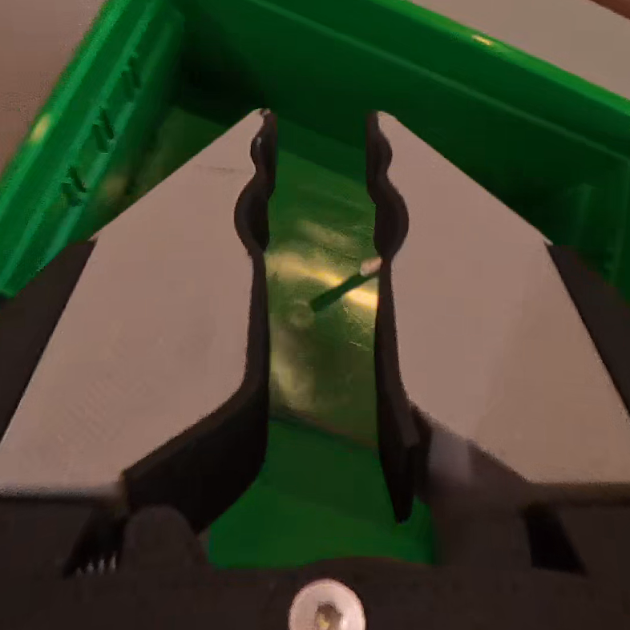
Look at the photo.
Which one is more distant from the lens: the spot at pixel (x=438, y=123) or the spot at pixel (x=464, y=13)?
Farther: the spot at pixel (x=464, y=13)
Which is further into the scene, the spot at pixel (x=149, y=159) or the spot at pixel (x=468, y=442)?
The spot at pixel (x=149, y=159) is more distant.
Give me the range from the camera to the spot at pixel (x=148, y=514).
It's about 7 centimetres away.
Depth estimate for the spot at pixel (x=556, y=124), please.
Maybe 25 centimetres.
